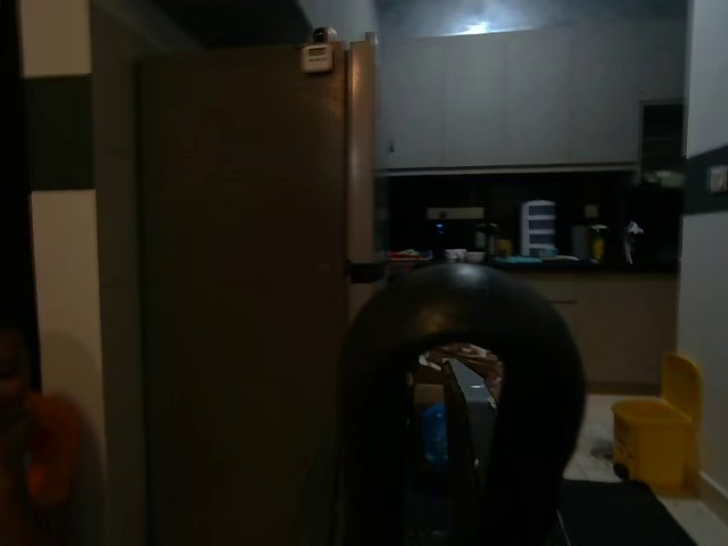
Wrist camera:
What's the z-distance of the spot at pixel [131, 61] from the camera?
1004 mm.
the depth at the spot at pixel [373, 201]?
972 mm.
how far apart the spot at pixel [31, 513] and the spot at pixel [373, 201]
885 mm.
